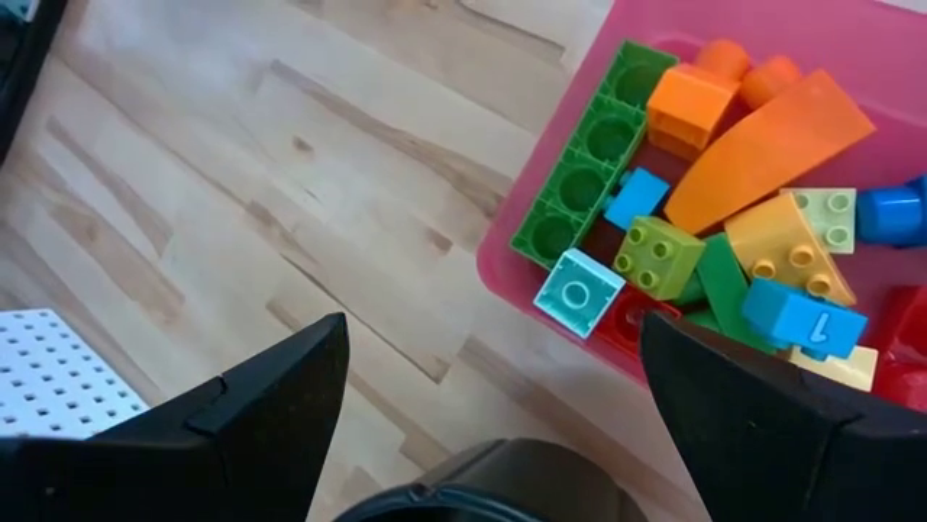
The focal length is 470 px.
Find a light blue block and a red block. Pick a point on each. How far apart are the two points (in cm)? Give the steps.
Light blue block: pixel (581, 287), depth ~ 23.2 cm
Red block: pixel (900, 328), depth ~ 21.5 cm
Offset in the image plane ~ 14.5 cm
Depth offset = 23.2 - 21.5 = 1.7 cm
Distance = sqrt(offset in the image plane**2 + depth offset**2) = sqrt(14.5**2 + 1.7**2) = 14.6 cm
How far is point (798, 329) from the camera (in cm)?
19.1
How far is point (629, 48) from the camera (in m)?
0.247
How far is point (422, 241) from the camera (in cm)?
33.2
